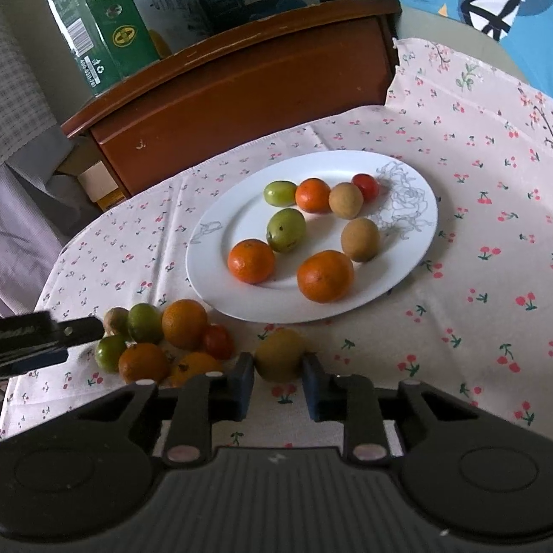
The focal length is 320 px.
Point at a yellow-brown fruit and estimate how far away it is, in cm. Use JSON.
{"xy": [277, 355], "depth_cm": 13.7}
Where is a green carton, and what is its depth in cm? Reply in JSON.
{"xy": [106, 38], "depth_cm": 26.2}
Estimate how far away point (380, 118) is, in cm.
34.8
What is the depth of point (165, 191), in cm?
40.5
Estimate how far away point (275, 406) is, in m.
0.16
